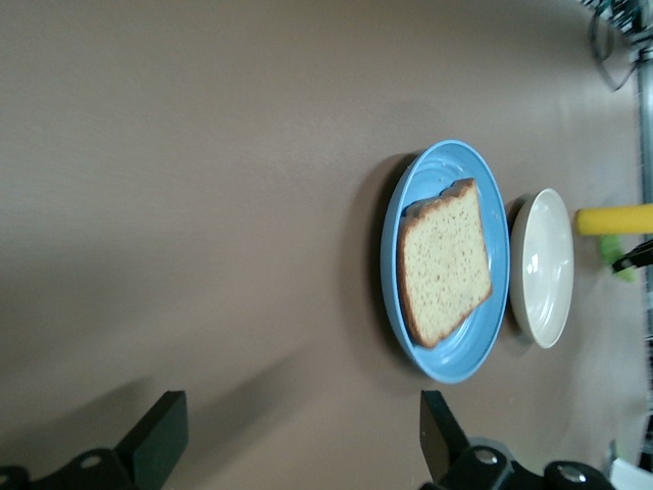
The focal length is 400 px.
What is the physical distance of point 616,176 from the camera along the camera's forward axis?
982 mm

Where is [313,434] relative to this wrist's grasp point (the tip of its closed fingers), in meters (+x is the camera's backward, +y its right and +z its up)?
(-0.084, 0.000, -0.054)

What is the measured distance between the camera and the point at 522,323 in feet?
1.504

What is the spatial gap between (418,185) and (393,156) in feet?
0.114

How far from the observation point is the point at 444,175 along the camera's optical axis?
353mm

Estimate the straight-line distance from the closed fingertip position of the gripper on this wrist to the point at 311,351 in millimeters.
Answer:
83

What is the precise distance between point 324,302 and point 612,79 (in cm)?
108.4

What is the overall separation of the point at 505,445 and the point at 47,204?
20.10 inches

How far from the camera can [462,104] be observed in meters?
0.396

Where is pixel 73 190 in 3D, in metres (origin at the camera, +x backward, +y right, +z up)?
(-0.158, -0.103, 0.024)

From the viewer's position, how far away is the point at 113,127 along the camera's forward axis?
168mm

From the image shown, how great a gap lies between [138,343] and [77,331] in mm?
25

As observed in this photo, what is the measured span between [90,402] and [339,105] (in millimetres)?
220

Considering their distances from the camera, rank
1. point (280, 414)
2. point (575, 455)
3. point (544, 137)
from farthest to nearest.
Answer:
point (575, 455) → point (544, 137) → point (280, 414)

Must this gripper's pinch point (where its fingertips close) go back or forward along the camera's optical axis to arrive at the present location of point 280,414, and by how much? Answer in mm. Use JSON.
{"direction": "forward", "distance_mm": 65}

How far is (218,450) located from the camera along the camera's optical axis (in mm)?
202

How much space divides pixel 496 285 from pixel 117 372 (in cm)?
35.1

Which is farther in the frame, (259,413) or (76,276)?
(259,413)

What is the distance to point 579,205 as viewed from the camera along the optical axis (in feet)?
2.333

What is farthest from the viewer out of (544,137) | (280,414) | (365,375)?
(544,137)

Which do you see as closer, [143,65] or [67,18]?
[67,18]

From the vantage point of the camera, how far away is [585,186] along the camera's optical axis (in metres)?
0.750

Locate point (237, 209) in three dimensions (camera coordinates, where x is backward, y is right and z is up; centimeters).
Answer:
(-21.1, -4.9, 2.1)

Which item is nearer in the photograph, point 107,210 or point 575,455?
point 107,210

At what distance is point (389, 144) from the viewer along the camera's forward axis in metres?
0.307

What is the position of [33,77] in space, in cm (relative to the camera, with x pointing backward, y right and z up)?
(-14.9, -11.3, 6.5)

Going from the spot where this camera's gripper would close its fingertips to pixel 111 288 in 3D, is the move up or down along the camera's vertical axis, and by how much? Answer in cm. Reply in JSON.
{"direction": "up", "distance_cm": 4.6}
